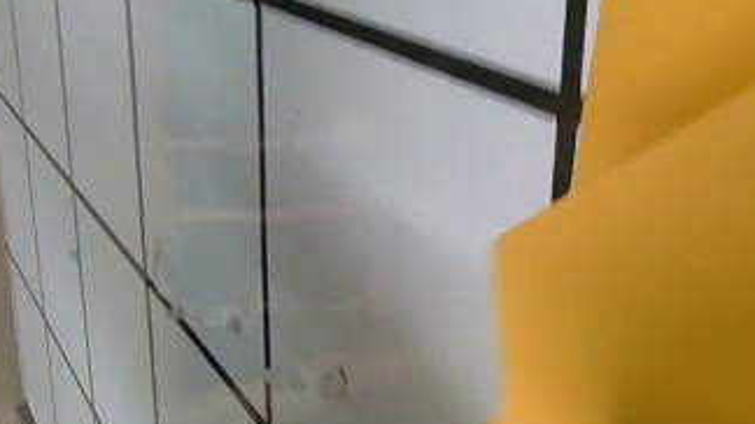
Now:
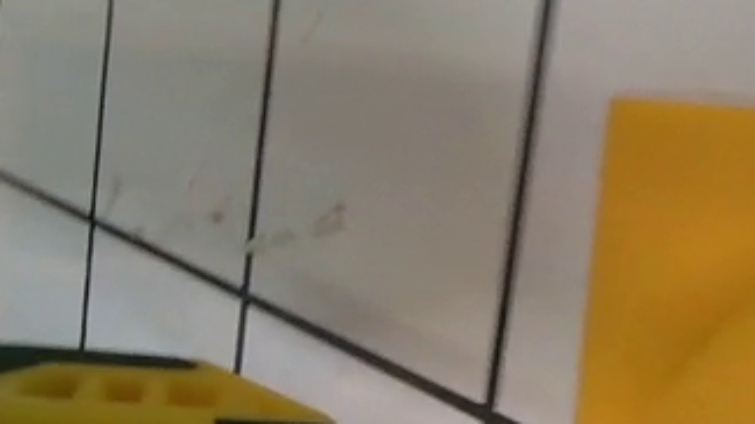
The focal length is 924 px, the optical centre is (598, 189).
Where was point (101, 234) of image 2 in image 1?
[153, 296]
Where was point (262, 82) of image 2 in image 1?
[257, 175]
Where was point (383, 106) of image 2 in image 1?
[374, 258]
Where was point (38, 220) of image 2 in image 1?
[110, 257]
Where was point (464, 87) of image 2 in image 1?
[462, 270]
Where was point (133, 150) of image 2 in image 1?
[165, 213]
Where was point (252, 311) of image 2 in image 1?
out of view
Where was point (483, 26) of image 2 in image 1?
[479, 185]
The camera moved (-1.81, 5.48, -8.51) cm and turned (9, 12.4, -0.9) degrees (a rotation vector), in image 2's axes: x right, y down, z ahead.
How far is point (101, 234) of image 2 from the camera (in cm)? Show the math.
In image 1: (153, 296)
Lens distortion: small
Without the rotation = (153, 296) rotated by (-9, -12.4, 0.9) degrees = (-152, 465)
Parallax in x = -152 − 101 = -253 px
Pixels from centre = -152 − 598 = -750 px
Depth = (focal length × move right − pixels from centre × move ahead) ÷ parallax = (924 × (-1.81) − (-750) × (-8.51)) ÷ (-253) = (-1672.44 − 6382.5) ÷ (-253) = -8054.94 ÷ (-253) = 31.8 cm
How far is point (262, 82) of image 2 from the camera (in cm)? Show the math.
In image 1: (257, 175)
Lens distortion: small
Without the rotation = (257, 175) rotated by (-9, -12.4, 0.9) degrees = (-1, 321)
Parallax in x = -1 − 262 = -263 px
Pixels from centre = -1 − 598 = -599 px
Depth = (focal length × move right − pixels from centre × move ahead) ÷ parallax = (924 × (-1.81) − (-599) × (-8.51)) ÷ (-263) = (-1672.44 − 5097.49) ÷ (-263) = -6769.93 ÷ (-263) = 25.7 cm
